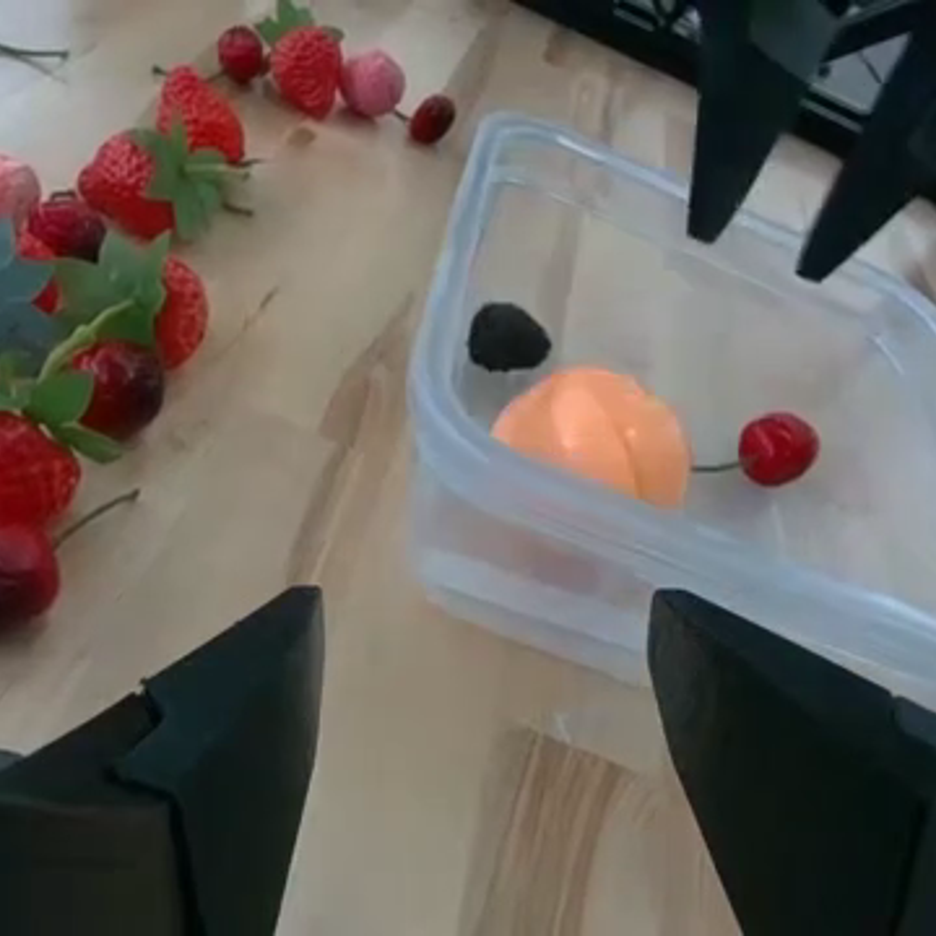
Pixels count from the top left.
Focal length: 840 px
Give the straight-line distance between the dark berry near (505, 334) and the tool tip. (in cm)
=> 18.6 centimeters.
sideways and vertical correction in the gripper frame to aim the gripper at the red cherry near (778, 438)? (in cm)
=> 11.4 centimeters to the right and 2.9 centimeters down.
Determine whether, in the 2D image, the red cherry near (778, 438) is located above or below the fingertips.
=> Above.
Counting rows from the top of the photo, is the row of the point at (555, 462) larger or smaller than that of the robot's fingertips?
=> Smaller.
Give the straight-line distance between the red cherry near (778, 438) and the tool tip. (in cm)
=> 21.4 centimeters.
